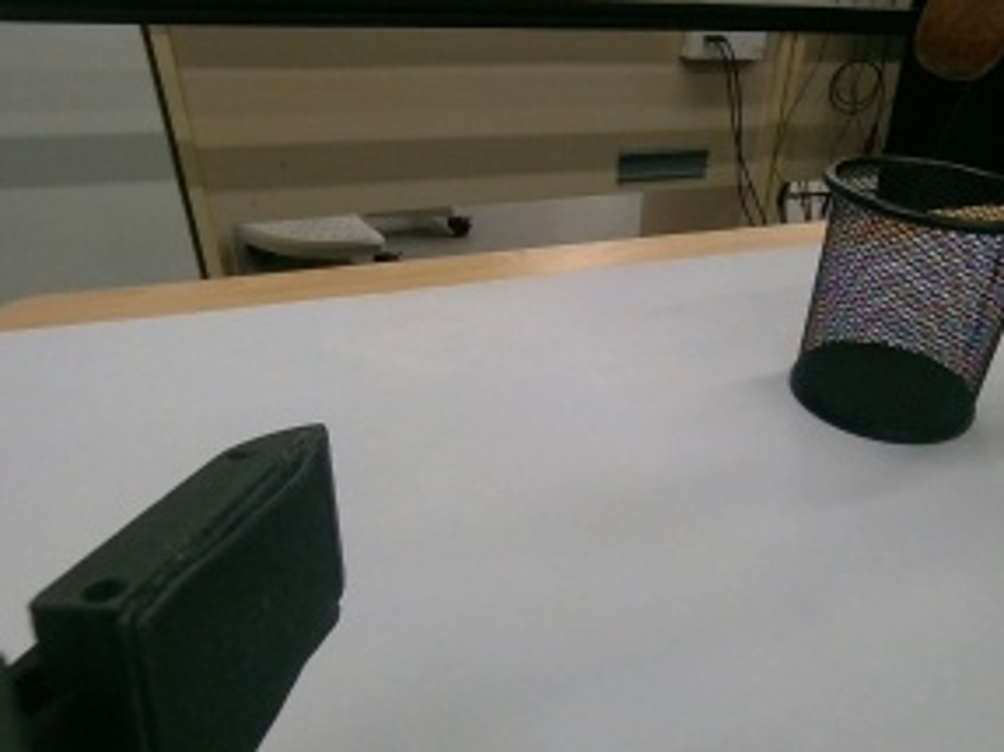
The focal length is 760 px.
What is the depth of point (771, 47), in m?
1.523
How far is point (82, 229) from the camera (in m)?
1.204
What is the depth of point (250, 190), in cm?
131.7
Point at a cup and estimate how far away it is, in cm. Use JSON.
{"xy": [939, 225], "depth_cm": 27.0}
